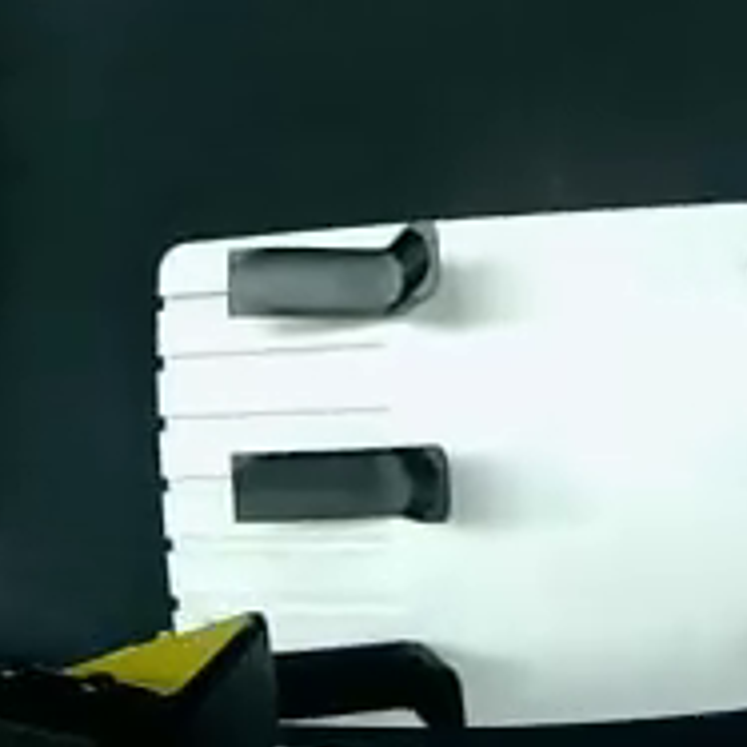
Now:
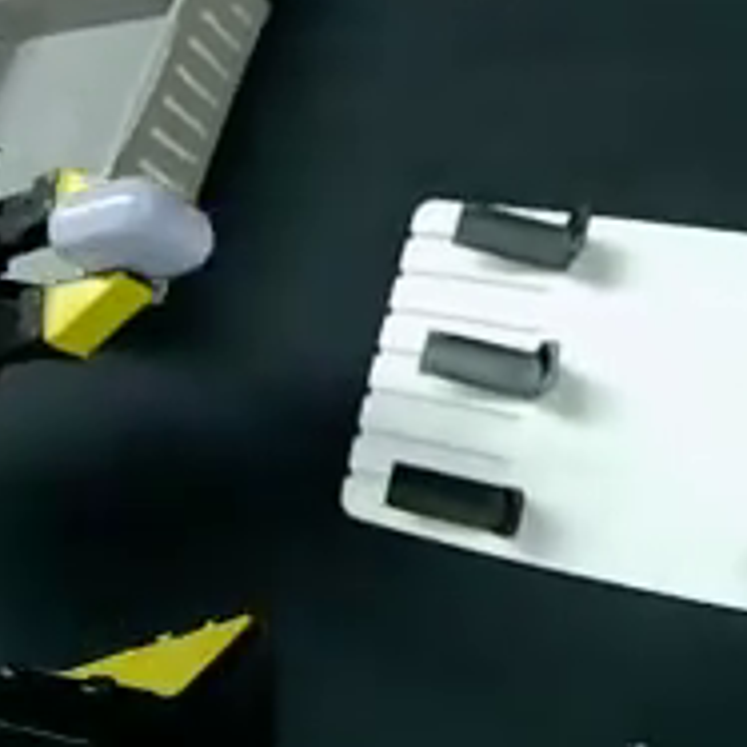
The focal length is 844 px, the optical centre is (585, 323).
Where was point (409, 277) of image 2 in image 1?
[177, 366]
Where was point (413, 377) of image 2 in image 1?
[228, 519]
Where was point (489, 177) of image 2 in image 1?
[261, 195]
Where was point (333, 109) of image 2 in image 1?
[15, 137]
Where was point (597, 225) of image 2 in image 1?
[442, 236]
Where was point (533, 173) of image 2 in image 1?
[323, 177]
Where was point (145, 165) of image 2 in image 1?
out of view
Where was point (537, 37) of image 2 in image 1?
out of view
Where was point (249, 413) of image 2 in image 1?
[23, 600]
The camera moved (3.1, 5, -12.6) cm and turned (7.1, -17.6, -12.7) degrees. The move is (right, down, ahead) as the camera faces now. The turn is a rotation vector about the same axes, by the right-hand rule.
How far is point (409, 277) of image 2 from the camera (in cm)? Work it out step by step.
Same point in image 1: (177, 366)
Lens distortion: too large to triangulate
Depth ≈ 41.0 cm
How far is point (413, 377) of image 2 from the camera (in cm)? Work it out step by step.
Same point in image 1: (228, 519)
Lens distortion: too large to triangulate
Depth ≈ 39.3 cm
